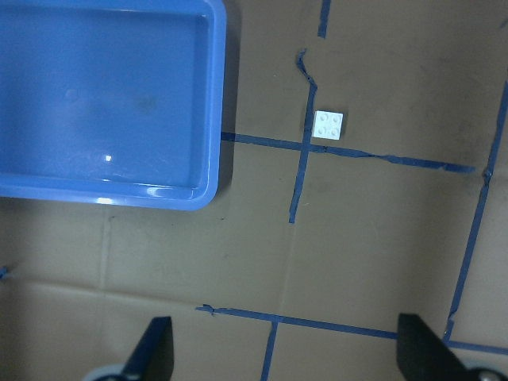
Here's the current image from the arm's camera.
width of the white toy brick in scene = 33 mm
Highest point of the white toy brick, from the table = 23 mm
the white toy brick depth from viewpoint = 448 mm
